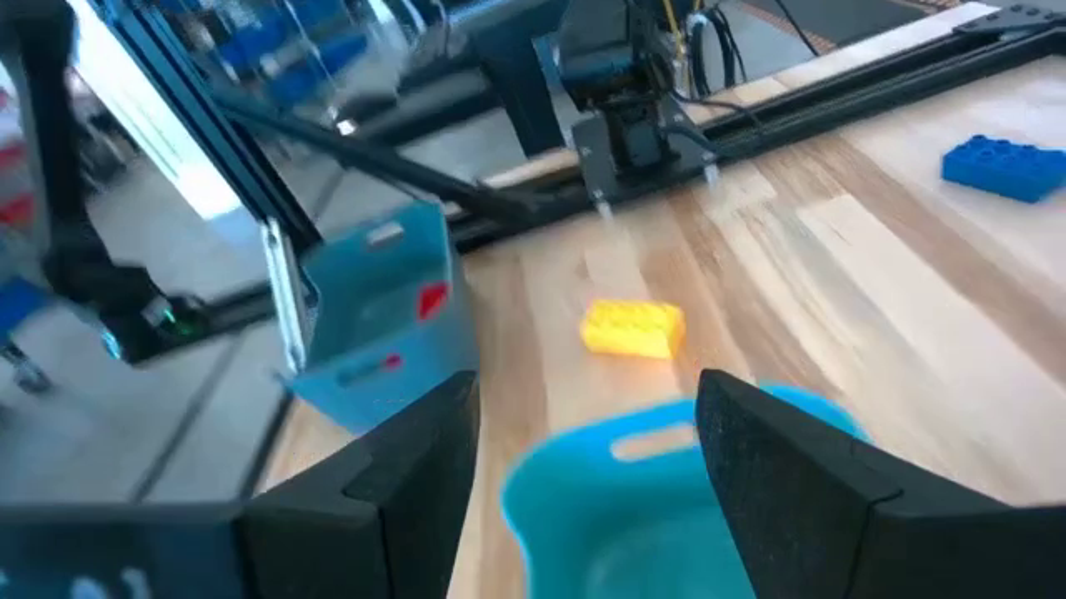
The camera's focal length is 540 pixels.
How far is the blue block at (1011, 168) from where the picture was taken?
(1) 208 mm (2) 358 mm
2
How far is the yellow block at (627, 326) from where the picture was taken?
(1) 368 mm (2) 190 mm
1
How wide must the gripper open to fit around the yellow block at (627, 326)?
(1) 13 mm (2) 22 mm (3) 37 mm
3
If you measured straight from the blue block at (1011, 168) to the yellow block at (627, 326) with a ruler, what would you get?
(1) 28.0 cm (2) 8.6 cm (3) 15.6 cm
1
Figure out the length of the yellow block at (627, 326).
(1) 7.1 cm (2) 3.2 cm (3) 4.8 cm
1
